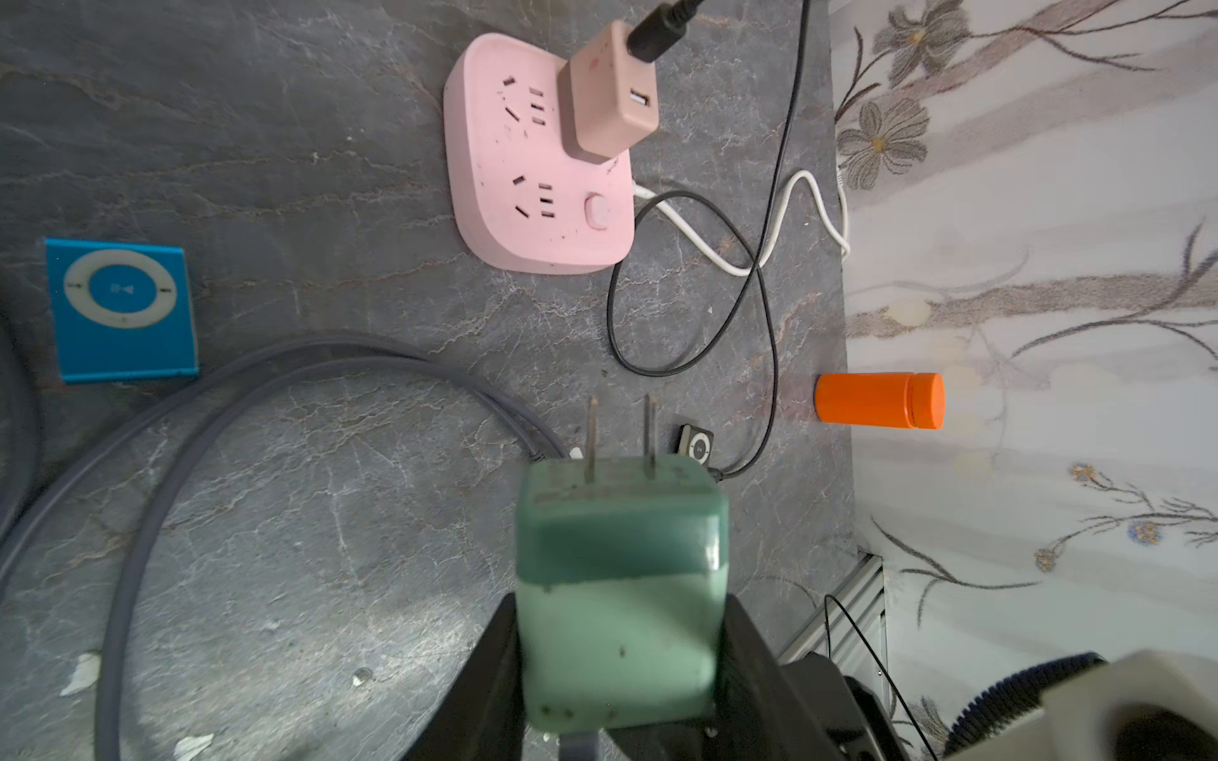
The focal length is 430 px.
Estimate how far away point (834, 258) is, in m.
0.525
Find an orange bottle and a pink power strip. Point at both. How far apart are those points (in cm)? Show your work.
Orange bottle: at (879, 400), depth ≈ 43.8 cm
Pink power strip: at (528, 185), depth ≈ 20.2 cm
Offset in the image plane ≈ 32.9 cm
Depth offset = 43.8 - 20.2 = 23.6 cm
Distance = sqrt(offset in the image plane^2 + depth offset^2) = sqrt(32.9^2 + 23.6^2) = 40.5 cm
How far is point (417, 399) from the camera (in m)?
0.196
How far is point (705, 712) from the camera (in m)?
0.080
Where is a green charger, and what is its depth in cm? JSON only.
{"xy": [620, 527], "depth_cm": 7.2}
